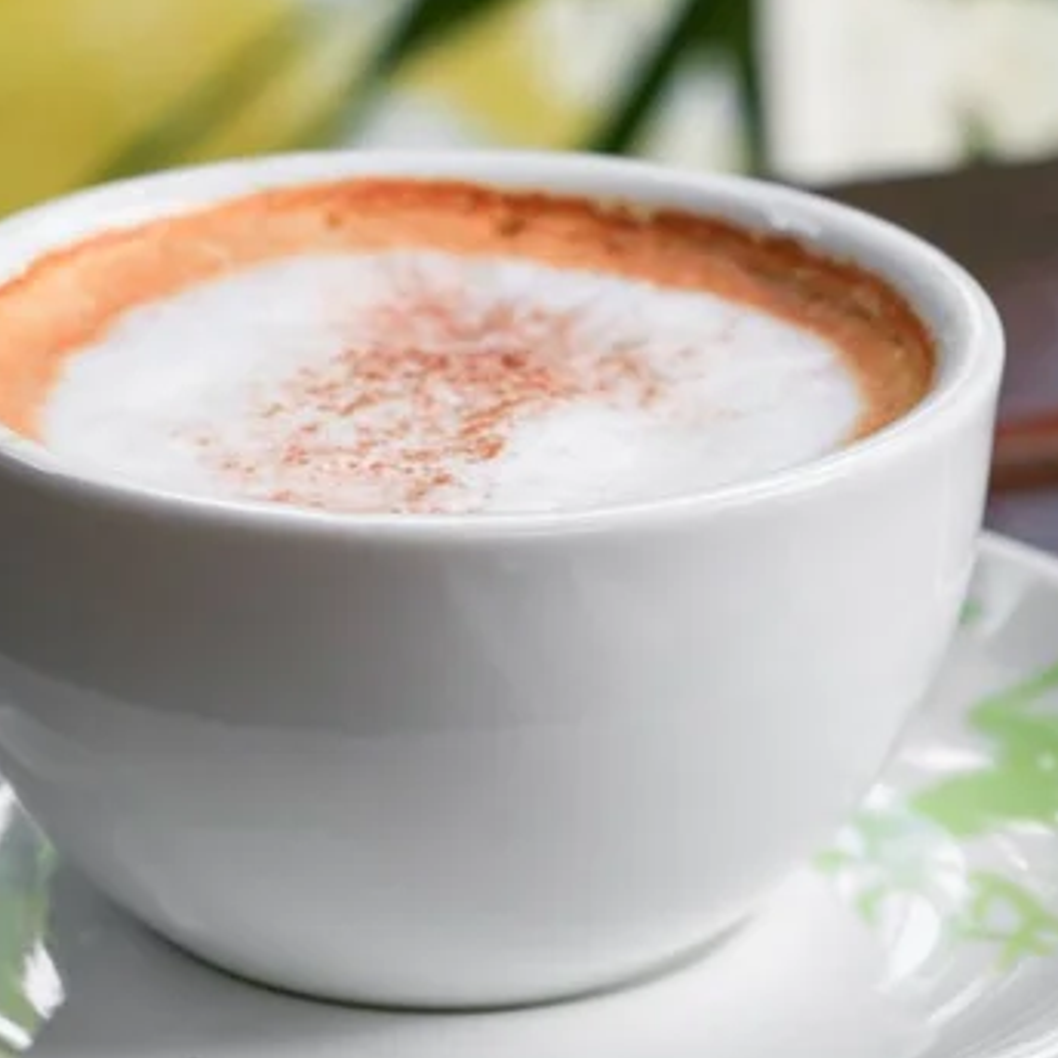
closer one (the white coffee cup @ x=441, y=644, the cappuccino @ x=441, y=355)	The white coffee cup
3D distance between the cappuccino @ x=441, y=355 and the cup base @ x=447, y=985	6.6cm
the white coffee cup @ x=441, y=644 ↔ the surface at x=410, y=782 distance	1.3cm
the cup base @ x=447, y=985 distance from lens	32.6cm
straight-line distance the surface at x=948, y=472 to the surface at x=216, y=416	6.7cm
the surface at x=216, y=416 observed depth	34.7cm
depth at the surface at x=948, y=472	32.7cm
